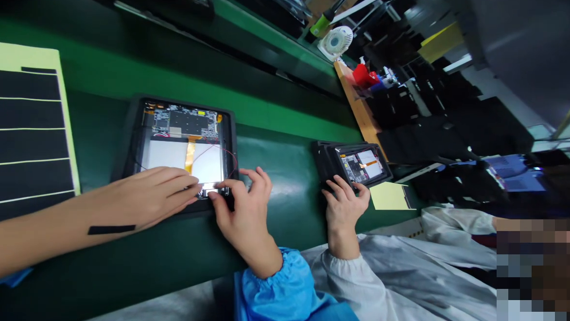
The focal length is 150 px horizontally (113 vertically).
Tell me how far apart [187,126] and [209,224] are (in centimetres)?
21.1

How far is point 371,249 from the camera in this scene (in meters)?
0.519

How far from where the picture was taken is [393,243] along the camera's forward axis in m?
0.548

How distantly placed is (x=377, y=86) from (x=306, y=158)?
0.897 metres

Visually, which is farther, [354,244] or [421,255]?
[421,255]

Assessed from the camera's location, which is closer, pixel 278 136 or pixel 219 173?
pixel 219 173

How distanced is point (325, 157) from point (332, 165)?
0.103 ft

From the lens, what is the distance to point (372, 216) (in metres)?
0.486

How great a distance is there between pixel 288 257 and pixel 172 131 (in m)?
0.316

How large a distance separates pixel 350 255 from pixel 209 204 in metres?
0.321

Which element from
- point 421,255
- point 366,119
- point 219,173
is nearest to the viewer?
point 219,173

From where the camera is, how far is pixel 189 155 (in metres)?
0.218

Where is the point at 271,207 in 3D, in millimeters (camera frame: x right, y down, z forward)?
(-29, 125, 306)

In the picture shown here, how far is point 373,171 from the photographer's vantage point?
471mm

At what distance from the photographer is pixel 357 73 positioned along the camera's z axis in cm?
80.2

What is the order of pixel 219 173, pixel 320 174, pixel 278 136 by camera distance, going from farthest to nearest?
pixel 320 174, pixel 278 136, pixel 219 173

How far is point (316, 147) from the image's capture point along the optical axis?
16.62 inches

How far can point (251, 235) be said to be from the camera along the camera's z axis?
0.202 metres

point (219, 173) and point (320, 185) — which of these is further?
point (320, 185)

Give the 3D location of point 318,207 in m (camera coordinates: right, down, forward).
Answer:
(0.081, 0.151, 0.382)

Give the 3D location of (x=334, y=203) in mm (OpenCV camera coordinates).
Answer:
(107, 125, 346)

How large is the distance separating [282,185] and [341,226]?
6.87 inches

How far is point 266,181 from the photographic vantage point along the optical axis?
0.241 metres
